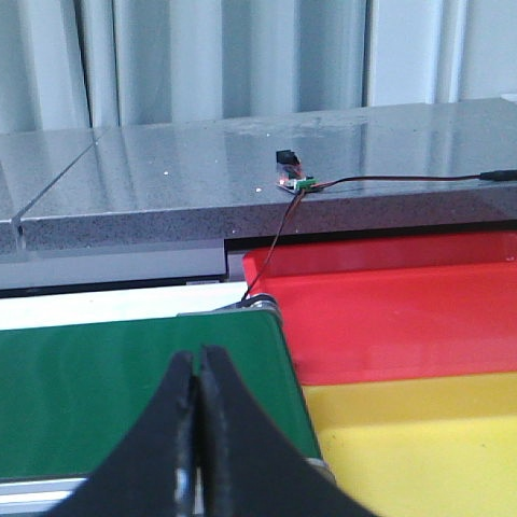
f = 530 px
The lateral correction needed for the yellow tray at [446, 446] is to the right.
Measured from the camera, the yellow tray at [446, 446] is 13.9in away.
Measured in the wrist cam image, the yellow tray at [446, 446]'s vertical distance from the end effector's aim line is 7.0in down.
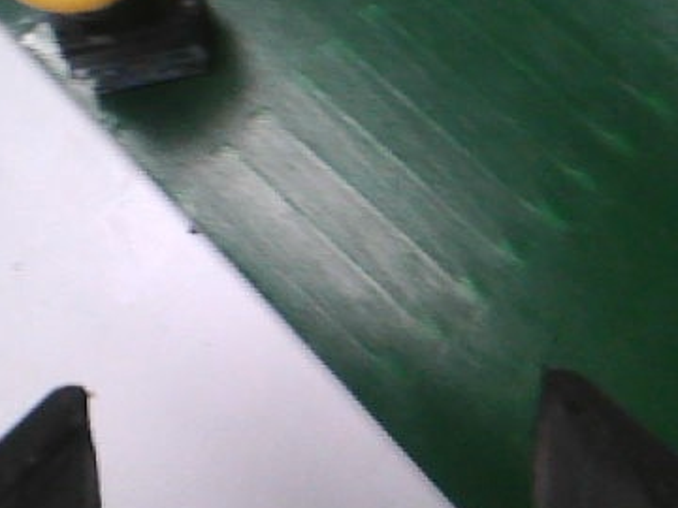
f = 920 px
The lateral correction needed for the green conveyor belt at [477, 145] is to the right.
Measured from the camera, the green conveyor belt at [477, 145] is 10.1in away.
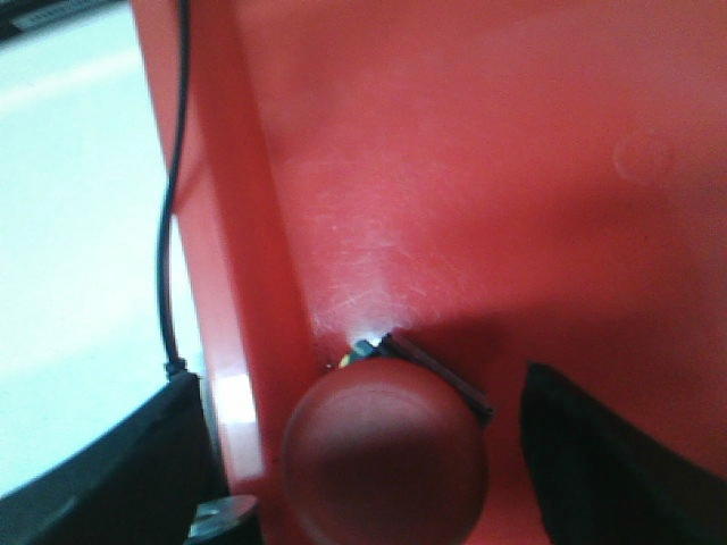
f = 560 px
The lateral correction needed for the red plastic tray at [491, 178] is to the right.
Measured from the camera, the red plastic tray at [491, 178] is 7.0in away.
